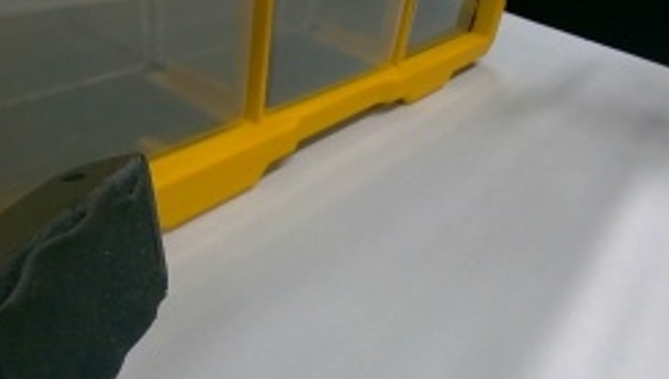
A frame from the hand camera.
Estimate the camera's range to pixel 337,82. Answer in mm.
311 millimeters.
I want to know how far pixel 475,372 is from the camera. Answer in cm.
19.3 centimeters.
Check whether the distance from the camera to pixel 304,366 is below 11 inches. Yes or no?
Yes.
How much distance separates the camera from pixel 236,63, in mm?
243 millimeters.
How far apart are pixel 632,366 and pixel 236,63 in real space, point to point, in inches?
7.6 inches.
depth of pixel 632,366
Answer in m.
0.204 meters.
